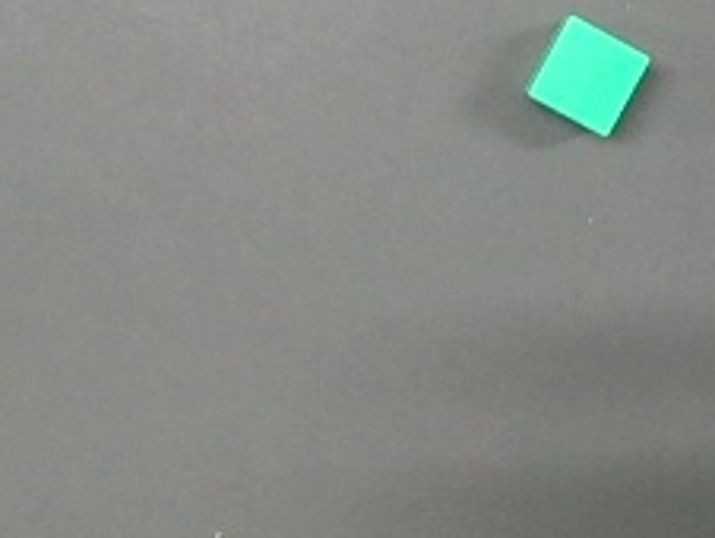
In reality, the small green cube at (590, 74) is 3.7 centimetres wide.
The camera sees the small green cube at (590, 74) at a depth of 47.7 centimetres.
